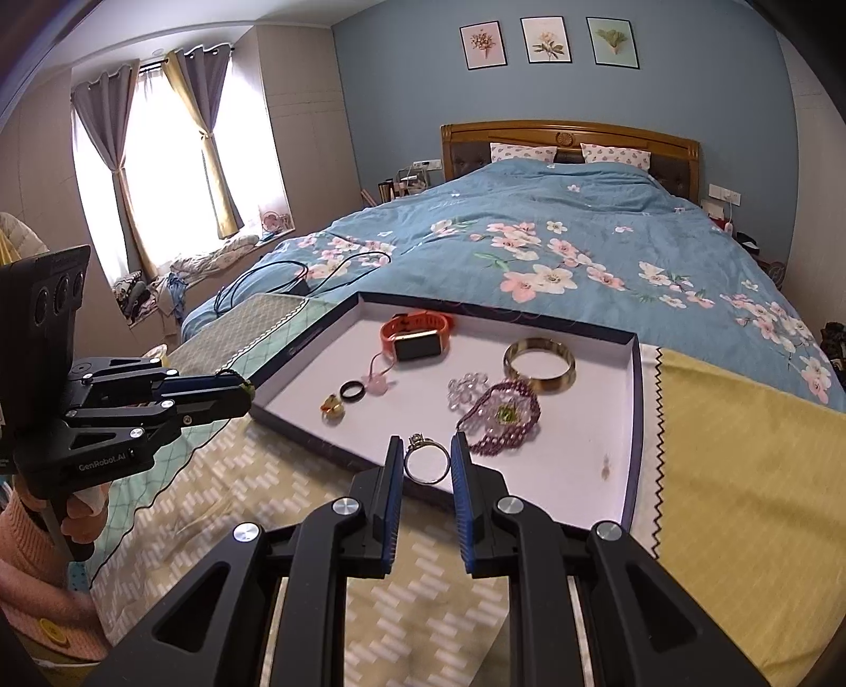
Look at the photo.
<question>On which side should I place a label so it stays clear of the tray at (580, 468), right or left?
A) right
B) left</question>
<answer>B</answer>
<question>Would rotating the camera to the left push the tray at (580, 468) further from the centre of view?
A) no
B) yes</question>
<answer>B</answer>
